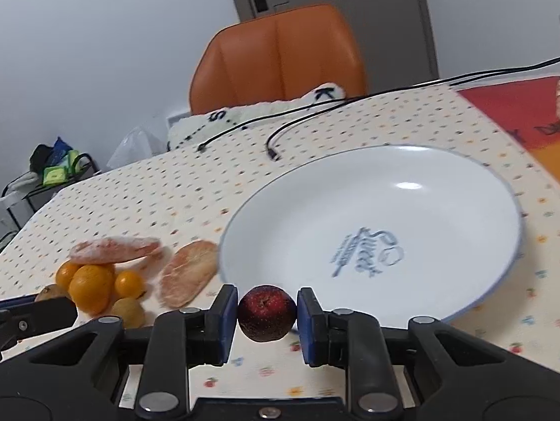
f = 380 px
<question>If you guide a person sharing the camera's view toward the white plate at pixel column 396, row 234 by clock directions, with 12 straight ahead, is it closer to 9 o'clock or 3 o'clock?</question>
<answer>3 o'clock.</answer>
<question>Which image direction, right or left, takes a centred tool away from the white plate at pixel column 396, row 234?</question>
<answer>Left.</answer>
